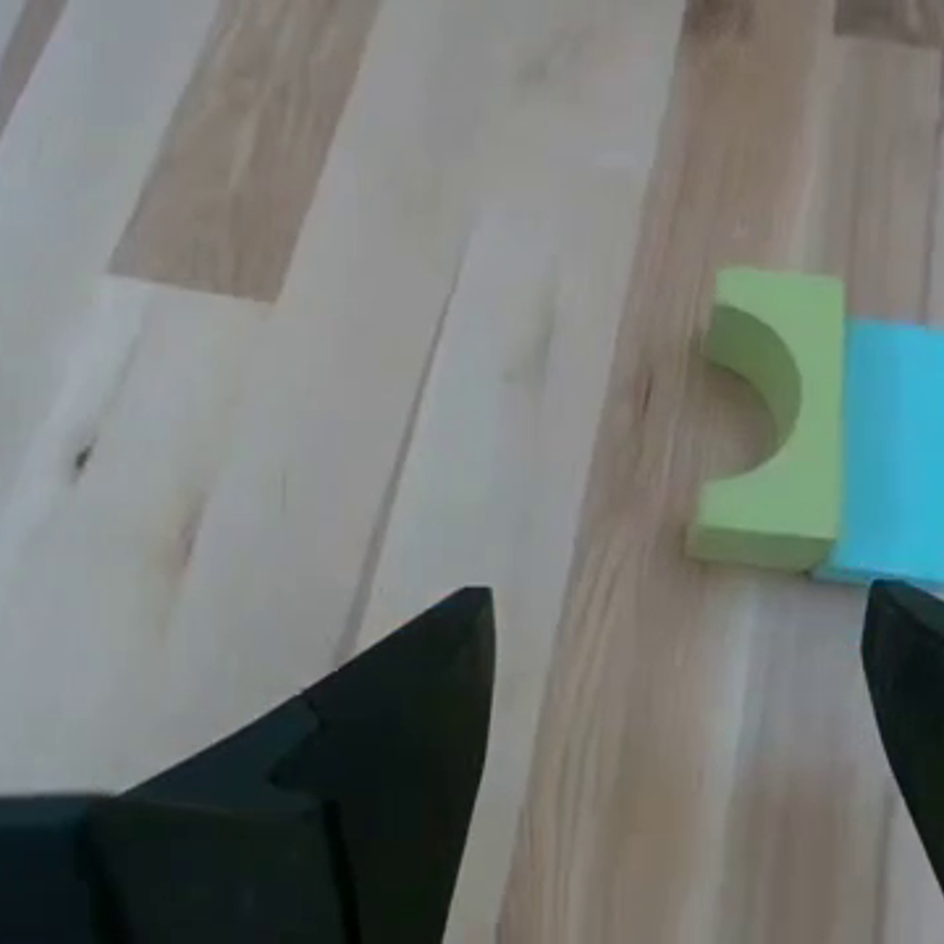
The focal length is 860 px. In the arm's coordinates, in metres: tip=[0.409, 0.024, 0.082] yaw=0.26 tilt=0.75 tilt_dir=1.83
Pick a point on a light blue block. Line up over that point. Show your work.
Light blue block: pixel (900, 452)
Where the gripper would land: (643, 709)
Error right in the picture ≈ 0.058 m
Error up in the picture ≈ 0.053 m
Picture right, in the arm's axes = (cos(yaw), sin(yaw)) = (cos(0.26), sin(0.26)) = (0.966, 0.257)
Picture up, in the arm's axes = (-sin(yaw), cos(yaw)) = (-0.257, 0.966)
Move = error right × picture right + error up × picture up = 0.058 × (0.966, 0.257) + 0.053 × (-0.257, 0.966) = (0.042, 0.066) m
Goal = tip + move = (0.409, 0.024) + (0.042, 0.066) = (0.451, 0.090) m
Length of the move = √(0.042² + 0.066²) = 0.078 m
Lined up before moving (within 0.02 m)? 0.078 ≥ 0.02, so no
